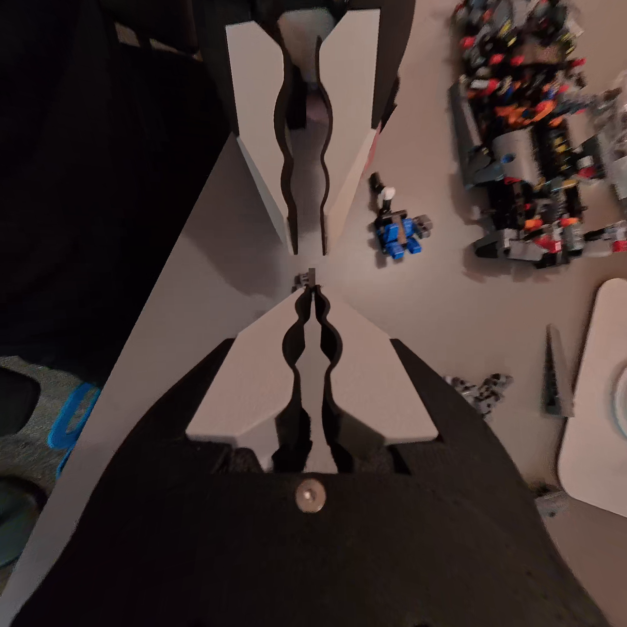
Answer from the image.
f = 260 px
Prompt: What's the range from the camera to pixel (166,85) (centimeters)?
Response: 24.7

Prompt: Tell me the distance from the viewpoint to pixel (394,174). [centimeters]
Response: 23.8

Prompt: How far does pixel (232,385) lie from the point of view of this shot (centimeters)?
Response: 7.6

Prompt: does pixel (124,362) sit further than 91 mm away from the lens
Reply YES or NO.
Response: YES

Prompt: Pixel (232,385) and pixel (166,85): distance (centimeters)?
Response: 31.2

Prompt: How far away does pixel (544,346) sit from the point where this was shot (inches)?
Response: 10.1

